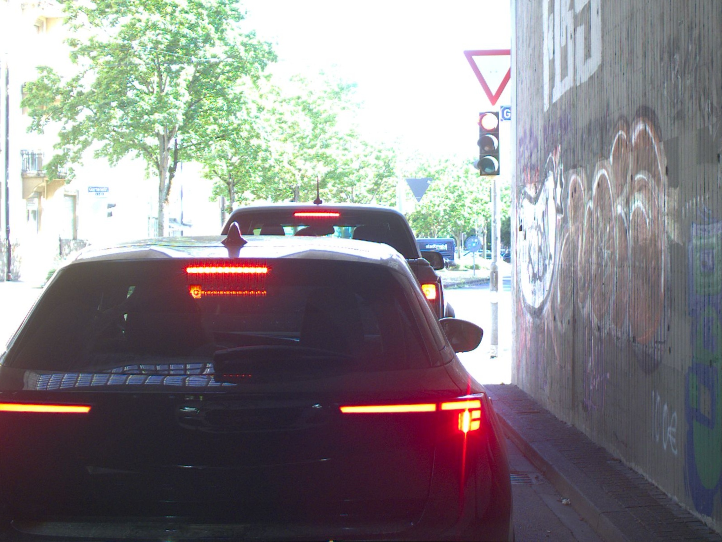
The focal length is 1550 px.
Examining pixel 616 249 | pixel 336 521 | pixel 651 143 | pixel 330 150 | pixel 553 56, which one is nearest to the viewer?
pixel 336 521

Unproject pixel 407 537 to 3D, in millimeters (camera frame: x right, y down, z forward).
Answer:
(127, 730, 4263)

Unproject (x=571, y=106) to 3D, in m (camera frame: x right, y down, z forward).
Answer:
(1.72, -1.33, 12.58)

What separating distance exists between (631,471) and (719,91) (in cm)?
306

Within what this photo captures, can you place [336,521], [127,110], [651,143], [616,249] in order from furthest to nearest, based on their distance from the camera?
1. [127,110]
2. [616,249]
3. [651,143]
4. [336,521]

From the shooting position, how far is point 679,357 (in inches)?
339

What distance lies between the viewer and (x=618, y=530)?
807 cm

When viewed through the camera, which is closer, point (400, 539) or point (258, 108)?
point (400, 539)

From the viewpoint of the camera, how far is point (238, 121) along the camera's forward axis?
6072 cm

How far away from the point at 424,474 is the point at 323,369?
437 millimetres

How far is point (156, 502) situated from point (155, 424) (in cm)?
21

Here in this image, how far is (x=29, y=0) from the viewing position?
61.0 m

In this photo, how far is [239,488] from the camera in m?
4.32

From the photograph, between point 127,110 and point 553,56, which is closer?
point 553,56

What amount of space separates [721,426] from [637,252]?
237cm

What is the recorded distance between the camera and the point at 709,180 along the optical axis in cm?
790

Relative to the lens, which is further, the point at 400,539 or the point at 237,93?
the point at 237,93

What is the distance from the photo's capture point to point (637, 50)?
387 inches

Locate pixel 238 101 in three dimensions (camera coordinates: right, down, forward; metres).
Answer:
(-4.45, -6.09, 56.10)

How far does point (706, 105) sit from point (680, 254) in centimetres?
95

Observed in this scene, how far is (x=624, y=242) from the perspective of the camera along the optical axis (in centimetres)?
1032

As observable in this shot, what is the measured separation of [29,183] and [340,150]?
21.5 m

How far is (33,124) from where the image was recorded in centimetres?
6156
